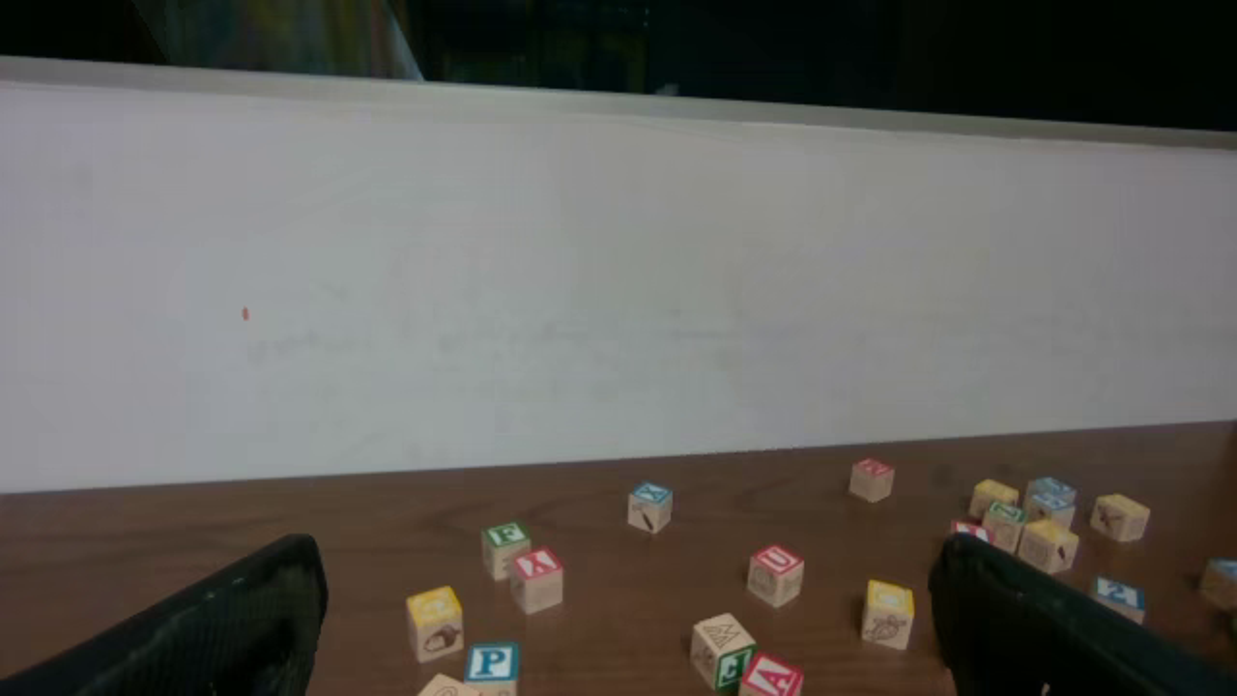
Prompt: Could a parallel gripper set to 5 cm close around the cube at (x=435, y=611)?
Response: Yep.

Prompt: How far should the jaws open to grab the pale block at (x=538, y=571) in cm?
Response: 4.2

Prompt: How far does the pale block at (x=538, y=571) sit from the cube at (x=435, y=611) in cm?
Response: 7.7

